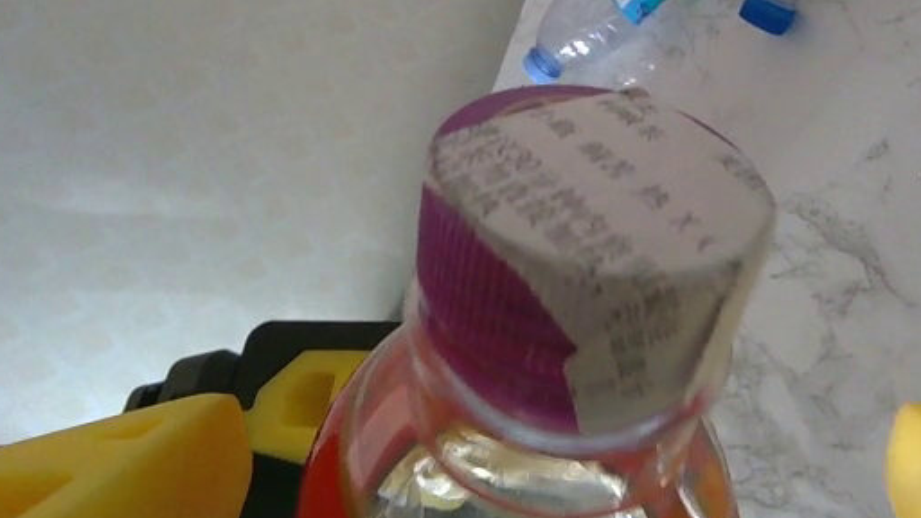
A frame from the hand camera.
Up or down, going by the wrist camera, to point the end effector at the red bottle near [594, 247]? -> Camera frame says up.
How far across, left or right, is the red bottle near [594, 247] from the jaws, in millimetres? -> Roughly 2 millimeters to the right for the red bottle near [594, 247].
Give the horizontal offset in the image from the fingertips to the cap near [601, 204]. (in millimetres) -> 3 millimeters to the right, roughly.
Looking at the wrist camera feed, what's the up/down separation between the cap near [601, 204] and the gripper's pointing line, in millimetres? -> I'd say 44 millimeters up.
